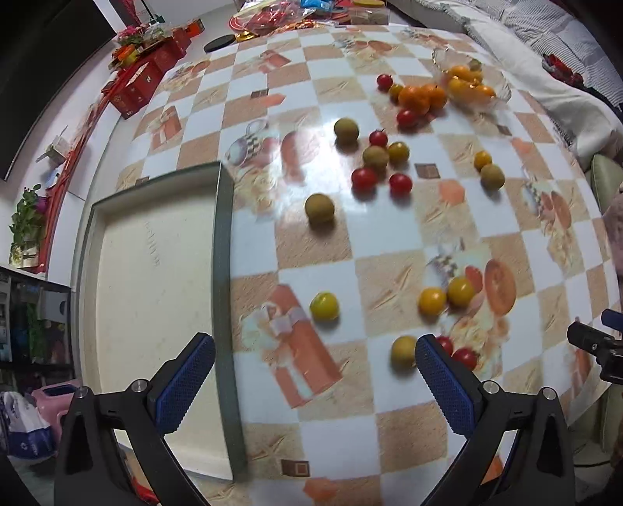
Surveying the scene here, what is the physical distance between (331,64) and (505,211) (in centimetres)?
31.8

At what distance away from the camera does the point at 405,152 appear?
201 millimetres

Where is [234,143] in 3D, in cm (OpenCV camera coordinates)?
(-9.3, -14.4, 24.7)

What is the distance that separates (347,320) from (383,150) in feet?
0.517

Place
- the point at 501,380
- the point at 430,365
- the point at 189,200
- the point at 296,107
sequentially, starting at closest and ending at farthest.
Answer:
the point at 430,365, the point at 501,380, the point at 189,200, the point at 296,107

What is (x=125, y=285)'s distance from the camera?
0.210 m

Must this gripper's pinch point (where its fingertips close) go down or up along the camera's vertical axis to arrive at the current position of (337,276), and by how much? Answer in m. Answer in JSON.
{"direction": "up", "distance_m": 0.026}

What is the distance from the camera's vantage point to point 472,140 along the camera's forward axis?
0.214 m

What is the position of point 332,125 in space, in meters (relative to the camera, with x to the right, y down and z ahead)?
(0.021, -0.158, 0.236)

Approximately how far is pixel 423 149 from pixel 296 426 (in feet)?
0.970

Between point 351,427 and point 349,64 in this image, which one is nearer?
point 351,427

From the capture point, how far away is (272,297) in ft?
0.651

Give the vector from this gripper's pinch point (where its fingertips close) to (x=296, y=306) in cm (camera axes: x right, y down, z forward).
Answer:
(-1.4, -0.2, 6.4)

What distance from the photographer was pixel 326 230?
0.679ft

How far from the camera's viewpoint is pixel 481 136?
0.705ft

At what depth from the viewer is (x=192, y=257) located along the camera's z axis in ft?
0.688

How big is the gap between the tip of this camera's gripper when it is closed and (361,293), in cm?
7.3

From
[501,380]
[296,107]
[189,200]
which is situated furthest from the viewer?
[296,107]

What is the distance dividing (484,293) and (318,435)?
19.0cm

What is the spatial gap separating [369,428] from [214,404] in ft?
0.448

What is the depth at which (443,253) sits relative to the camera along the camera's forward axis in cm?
19.0

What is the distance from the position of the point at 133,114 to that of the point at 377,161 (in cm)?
212.6

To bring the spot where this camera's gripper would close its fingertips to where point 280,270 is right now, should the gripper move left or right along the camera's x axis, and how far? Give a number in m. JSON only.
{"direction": "left", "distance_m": 0.028}

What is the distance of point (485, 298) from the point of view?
6.89 inches

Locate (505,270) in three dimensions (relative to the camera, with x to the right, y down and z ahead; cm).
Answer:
(18.5, 0.4, 17.7)

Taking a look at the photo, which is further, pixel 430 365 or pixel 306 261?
pixel 306 261
